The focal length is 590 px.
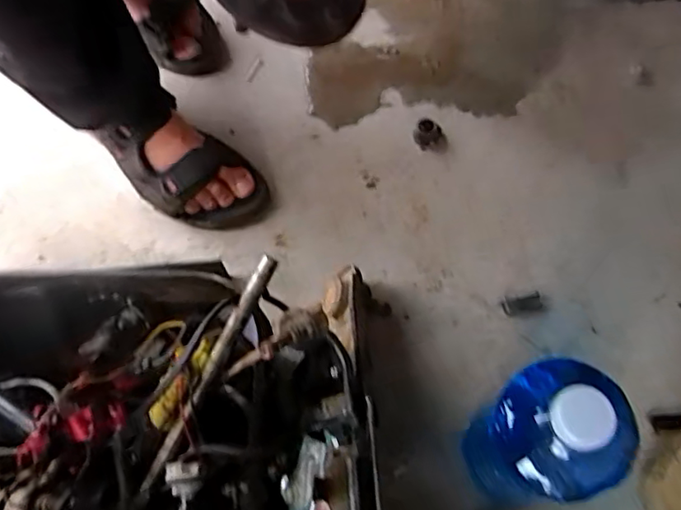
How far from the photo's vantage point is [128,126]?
0.648m

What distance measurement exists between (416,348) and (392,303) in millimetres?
58

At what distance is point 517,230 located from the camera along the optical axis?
2.303 feet

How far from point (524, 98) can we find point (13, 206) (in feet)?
2.174

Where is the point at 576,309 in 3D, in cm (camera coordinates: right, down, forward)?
(27.4, 6.3, 66.3)

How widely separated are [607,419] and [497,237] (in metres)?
0.354

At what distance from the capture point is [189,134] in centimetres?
67.7

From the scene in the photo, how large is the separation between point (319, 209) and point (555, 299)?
0.990 ft

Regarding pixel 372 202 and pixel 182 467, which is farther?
pixel 372 202

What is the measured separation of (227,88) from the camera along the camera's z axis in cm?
79.7

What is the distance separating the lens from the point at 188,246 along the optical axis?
0.697 meters

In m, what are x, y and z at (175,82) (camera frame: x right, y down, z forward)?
(-0.215, -0.227, 0.793)

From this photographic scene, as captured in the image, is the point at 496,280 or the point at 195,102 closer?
the point at 496,280

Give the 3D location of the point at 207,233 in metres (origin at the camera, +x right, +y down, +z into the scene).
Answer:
(-0.156, -0.026, 0.707)

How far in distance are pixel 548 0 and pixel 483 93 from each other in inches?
8.21

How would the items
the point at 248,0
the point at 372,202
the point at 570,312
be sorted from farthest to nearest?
the point at 372,202
the point at 570,312
the point at 248,0

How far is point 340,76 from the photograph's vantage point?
0.801 metres

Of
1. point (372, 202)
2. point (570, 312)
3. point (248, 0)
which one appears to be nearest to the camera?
point (248, 0)

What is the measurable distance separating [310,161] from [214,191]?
0.133 m

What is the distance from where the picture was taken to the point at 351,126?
77.1cm

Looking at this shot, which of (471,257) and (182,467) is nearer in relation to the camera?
(182,467)

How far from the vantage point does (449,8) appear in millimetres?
848

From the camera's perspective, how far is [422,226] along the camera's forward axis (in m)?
0.714
